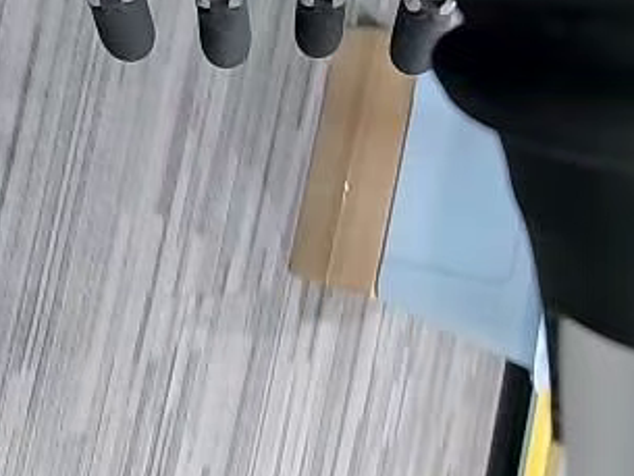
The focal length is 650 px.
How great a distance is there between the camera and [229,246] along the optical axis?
2.836 feet

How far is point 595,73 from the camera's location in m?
0.06

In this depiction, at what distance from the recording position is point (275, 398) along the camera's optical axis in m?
1.04

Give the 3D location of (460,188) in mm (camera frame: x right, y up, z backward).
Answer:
(196, 71, -919)

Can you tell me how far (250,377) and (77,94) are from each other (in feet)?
1.70

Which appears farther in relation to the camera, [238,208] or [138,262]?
[238,208]

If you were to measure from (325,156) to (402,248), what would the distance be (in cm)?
18.0

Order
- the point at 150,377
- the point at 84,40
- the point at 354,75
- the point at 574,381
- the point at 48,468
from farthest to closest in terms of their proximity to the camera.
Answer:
the point at 354,75, the point at 150,377, the point at 48,468, the point at 84,40, the point at 574,381

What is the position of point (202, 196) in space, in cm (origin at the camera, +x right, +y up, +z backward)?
(-14.3, 5.2, -79.9)

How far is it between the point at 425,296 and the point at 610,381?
0.87m

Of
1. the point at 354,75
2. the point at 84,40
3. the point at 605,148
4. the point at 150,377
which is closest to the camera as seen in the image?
the point at 605,148

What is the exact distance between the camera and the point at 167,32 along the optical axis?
687 millimetres

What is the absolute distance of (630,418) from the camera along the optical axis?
75 millimetres

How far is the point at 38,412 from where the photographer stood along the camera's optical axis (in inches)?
26.94

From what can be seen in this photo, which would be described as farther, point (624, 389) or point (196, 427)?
point (196, 427)

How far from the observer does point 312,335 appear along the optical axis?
108.7 cm

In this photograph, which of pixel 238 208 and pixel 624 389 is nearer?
pixel 624 389

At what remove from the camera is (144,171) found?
0.71 metres

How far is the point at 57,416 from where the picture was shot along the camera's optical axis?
2.318 feet

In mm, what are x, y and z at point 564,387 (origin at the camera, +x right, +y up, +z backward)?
(29, -17, -82)

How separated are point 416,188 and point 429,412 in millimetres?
807

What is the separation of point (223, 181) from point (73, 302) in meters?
0.24

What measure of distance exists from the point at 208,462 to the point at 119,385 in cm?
24.3
